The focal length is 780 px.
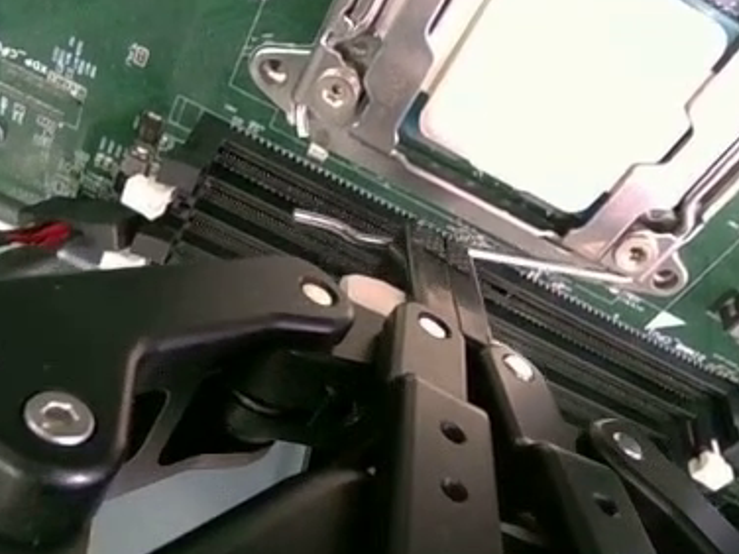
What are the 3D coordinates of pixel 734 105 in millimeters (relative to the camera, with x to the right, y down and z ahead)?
(64, -30, 139)

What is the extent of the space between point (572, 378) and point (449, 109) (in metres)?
0.080

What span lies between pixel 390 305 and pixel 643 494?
49mm

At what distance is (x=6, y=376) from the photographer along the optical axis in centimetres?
7.3

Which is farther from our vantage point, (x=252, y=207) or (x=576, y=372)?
(x=576, y=372)

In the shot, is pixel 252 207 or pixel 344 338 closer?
pixel 344 338

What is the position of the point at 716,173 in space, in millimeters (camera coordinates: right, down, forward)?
(66, -19, 149)

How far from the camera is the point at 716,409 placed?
0.604 ft

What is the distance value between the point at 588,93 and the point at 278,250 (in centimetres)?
7.5

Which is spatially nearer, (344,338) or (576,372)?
(344,338)

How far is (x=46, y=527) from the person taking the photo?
0.068 meters

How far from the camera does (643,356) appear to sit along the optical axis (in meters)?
0.182

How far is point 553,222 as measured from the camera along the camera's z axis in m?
0.161

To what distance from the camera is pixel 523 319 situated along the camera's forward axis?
0.183 metres

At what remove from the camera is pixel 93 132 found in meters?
0.169

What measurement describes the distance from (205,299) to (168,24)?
0.075m

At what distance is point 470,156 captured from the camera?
0.150 metres

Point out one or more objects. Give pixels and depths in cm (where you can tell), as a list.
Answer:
- cpu cover (362, 44): 14.3 cm
- thin wire locking lever (329, 219)
